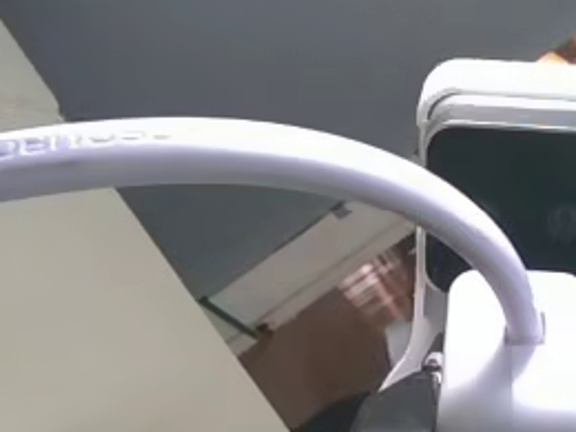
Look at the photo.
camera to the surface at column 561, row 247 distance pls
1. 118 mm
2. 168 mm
2
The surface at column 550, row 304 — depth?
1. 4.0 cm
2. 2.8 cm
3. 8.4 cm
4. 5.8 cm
3
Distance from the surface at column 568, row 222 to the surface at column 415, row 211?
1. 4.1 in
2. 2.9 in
1
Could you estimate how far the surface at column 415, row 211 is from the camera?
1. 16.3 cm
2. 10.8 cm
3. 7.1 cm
3
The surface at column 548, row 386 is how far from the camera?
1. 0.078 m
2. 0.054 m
1
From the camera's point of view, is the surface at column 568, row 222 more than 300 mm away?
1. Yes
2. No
2
